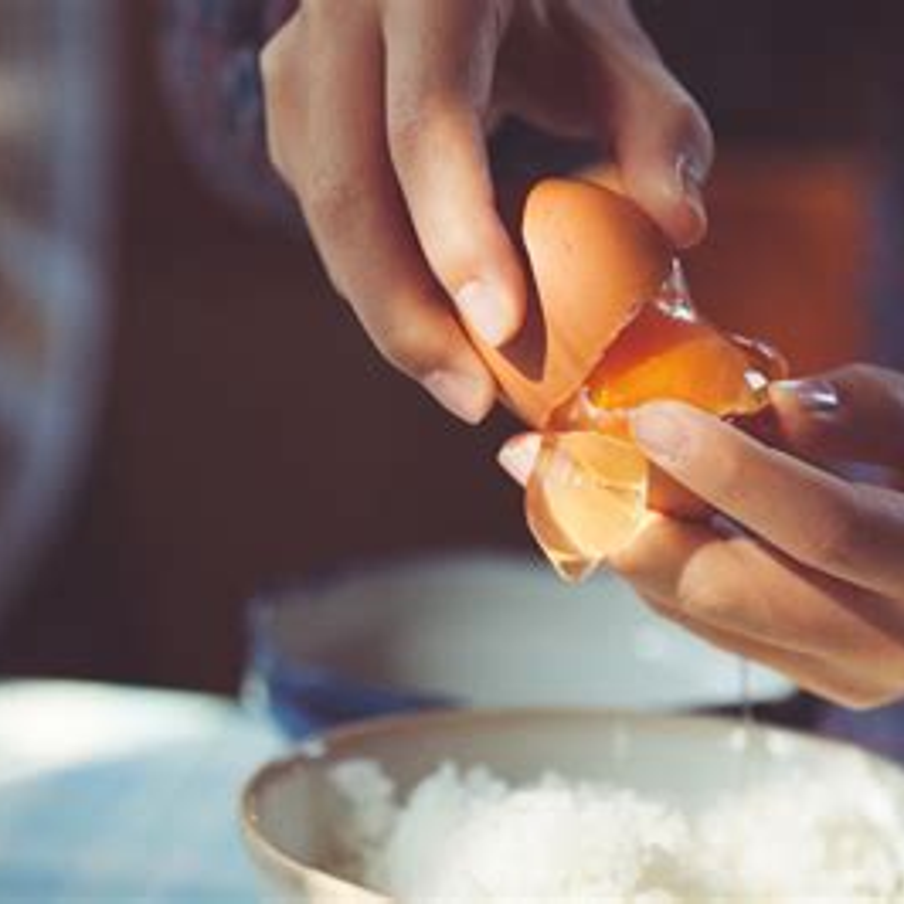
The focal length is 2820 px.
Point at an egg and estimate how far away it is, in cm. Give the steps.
Location: (610, 368)
Opposite edges: (610, 188), (610, 552)
Size in the image = 552 - 188 = 364 px
Actual size ~ 7.0 cm
Depth = focal length * actual size / size in the image = 2820 * 7.0 / 364 = 54.2 cm
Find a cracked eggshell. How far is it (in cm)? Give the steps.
Location: (576, 290)
Opposite edges: (525, 419), (613, 192)
Size in the image = sqrt((613 - 525)**2 + (419 - 192)**2) = 243 px
Actual size ~ 4.7 cm
Depth = focal length * actual size / size in the image = 2820 * 4.7 / 243 = 54.5 cm
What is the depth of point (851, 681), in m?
0.61
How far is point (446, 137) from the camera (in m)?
0.55
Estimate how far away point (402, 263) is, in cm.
55.9
